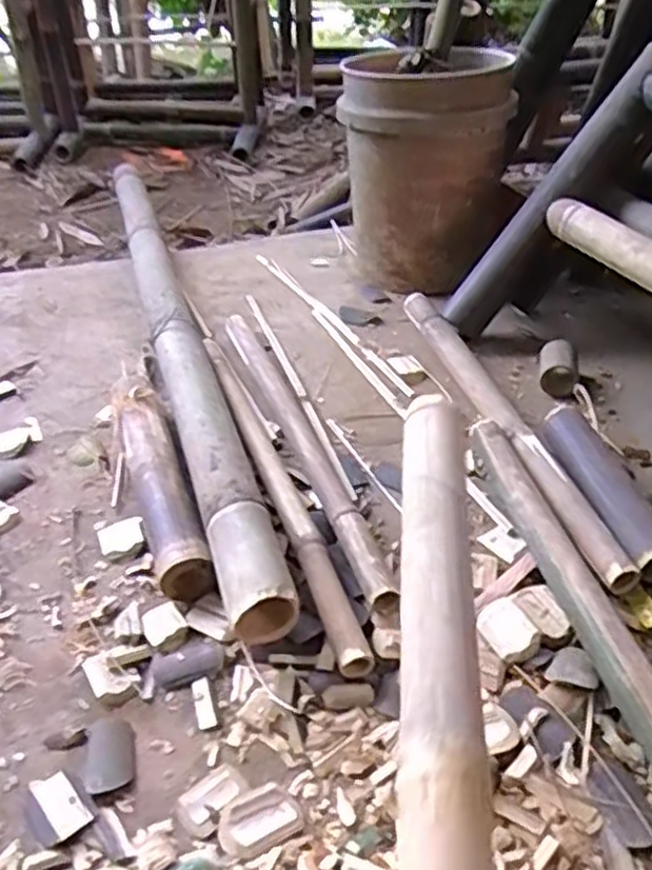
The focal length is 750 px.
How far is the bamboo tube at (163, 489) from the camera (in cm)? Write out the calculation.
Endpoints: (122, 378), (197, 600)
Physical size ≈ 28.9 cm
Size in the image = sqrt((197 - 122)^2 + (600 - 378)^2) = 234 px
Distance from the camera = focal length * physical size / size in the image = 750 * 28.9 / 234 = 92.6 cm
